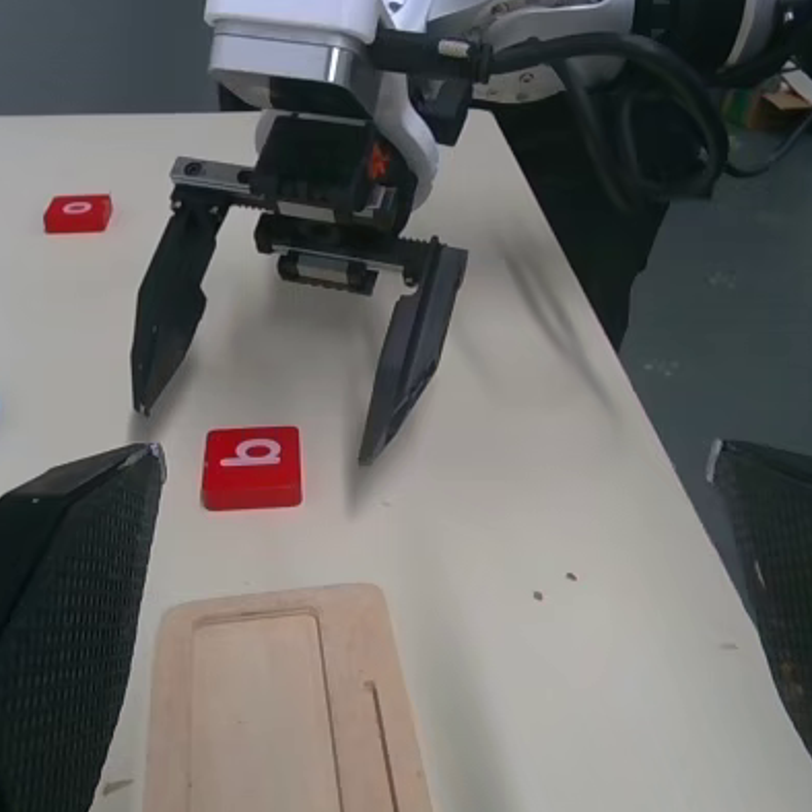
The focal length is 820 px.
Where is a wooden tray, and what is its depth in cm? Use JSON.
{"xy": [287, 782], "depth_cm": 20.0}
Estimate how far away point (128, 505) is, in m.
0.09
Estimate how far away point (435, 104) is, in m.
0.29
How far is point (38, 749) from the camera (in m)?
0.07
